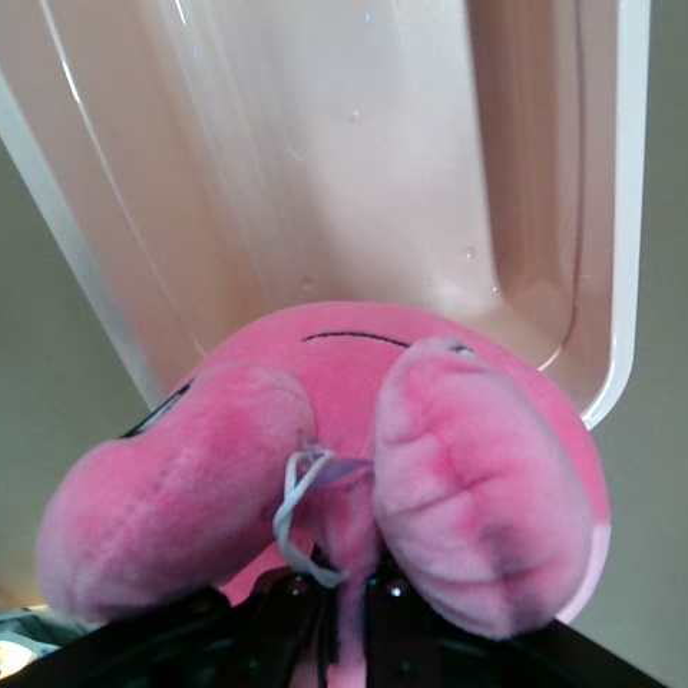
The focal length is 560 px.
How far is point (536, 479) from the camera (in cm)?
9.3
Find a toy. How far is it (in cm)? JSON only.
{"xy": [351, 430], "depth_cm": 12.3}
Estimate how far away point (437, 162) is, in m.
0.351
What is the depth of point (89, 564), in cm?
9.0
